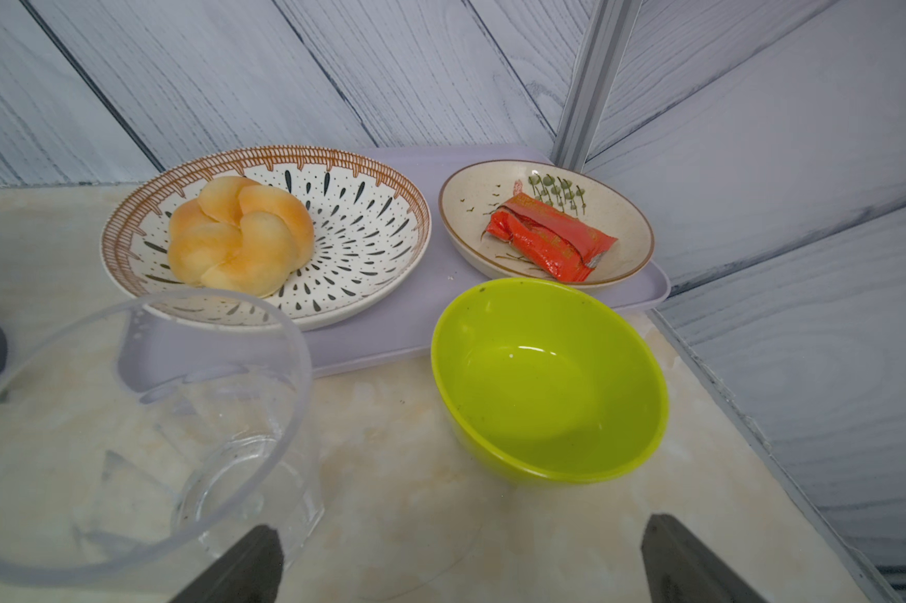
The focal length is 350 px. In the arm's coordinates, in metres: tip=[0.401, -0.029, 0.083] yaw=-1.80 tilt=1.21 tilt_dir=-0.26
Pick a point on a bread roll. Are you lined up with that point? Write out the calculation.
Bread roll: pixel (241, 234)
Going straight down, the gripper lands at: (432, 584)
Error right in the picture ≈ -0.129 m
Error up in the picture ≈ 0.161 m
Picture right, in the arm's axes = (cos(yaw), sin(yaw)) = (cos(-1.80), sin(-1.80)) = (-0.227, -0.974)
Picture up, in the arm's axes = (-sin(yaw), cos(yaw)) = (0.974, -0.227)
Move = error right × picture right + error up × picture up = -0.129 × (-0.227, -0.974) + 0.161 × (0.974, -0.227) = (0.186, 0.089) m
Goal = tip + move = (0.401, -0.029) + (0.186, 0.089) = (0.587, 0.060) m
Distance to move = √(0.186² + 0.089²) = 0.206 m
Lined up (within 0.02 m)? 0.206 ≥ 0.02, so no
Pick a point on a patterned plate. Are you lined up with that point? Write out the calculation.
Patterned plate: pixel (379, 172)
Going straight down, the gripper lands at: (432, 584)
Error right in the picture ≈ -0.057 m
Error up in the picture ≈ 0.261 m
Picture right, in the arm's axes = (cos(yaw), sin(yaw)) = (cos(-1.80), sin(-1.80)) = (-0.227, -0.974)
Picture up, in the arm's axes = (-sin(yaw), cos(yaw)) = (0.974, -0.227)
Move = error right × picture right + error up × picture up = -0.057 × (-0.227, -0.974) + 0.261 × (0.974, -0.227) = (0.267, -0.004) m
Goal = tip + move = (0.401, -0.029) + (0.267, -0.004) = (0.668, -0.033) m
Distance to move = √(0.267² + (-0.004)²) = 0.267 m
Lined up (within 0.02 m)? 0.267 ≥ 0.02, so no
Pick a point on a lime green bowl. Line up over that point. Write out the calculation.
Lime green bowl: pixel (547, 382)
Going straight down, the gripper lands at: (432, 584)
Error right in the picture ≈ 0.066 m
Error up in the picture ≈ 0.096 m
Picture right, in the arm's axes = (cos(yaw), sin(yaw)) = (cos(-1.80), sin(-1.80)) = (-0.227, -0.974)
Picture up, in the arm's axes = (-sin(yaw), cos(yaw)) = (0.974, -0.227)
Move = error right × picture right + error up × picture up = 0.066 × (-0.227, -0.974) + 0.096 × (0.974, -0.227) = (0.079, -0.086) m
Goal = tip + move = (0.401, -0.029) + (0.079, -0.086) = (0.480, -0.115) m
Distance to move = √(0.079² + (-0.086)²) = 0.117 m
Lined up before the move (within 0.02 m)? 0.117 ≥ 0.02, so no
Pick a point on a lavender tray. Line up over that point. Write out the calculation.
Lavender tray: pixel (363, 332)
Going straight down, the gripper lands at: (432, 584)
Error right in the picture ≈ -0.049 m
Error up in the picture ≈ 0.121 m
Picture right, in the arm's axes = (cos(yaw), sin(yaw)) = (cos(-1.80), sin(-1.80)) = (-0.227, -0.974)
Picture up, in the arm's axes = (-sin(yaw), cos(yaw)) = (0.974, -0.227)
Move = error right × picture right + error up × picture up = -0.049 × (-0.227, -0.974) + 0.121 × (0.974, -0.227) = (0.129, 0.020) m
Goal = tip + move = (0.401, -0.029) + (0.129, 0.020) = (0.530, -0.009) m
Distance to move = √(0.129² + 0.020²) = 0.131 m
Lined up before the move (within 0.02 m)? 0.131 ≥ 0.02, so no
